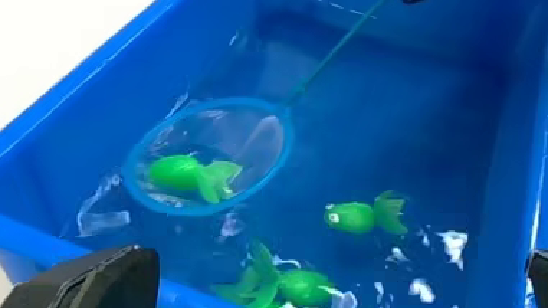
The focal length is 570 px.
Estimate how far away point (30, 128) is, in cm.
19.3
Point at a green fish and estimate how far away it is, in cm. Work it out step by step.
Location: (354, 218)
Endpoints: (325, 213), (400, 213)
Size in pixels = 400 − 325 = 75 px
True size ≈ 3.6 cm
Depth = focal length × true size ÷ size in pixels = 570 × 3.6 ÷ 75 = 27.4 cm
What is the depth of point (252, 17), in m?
0.355
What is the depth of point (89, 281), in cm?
7.4
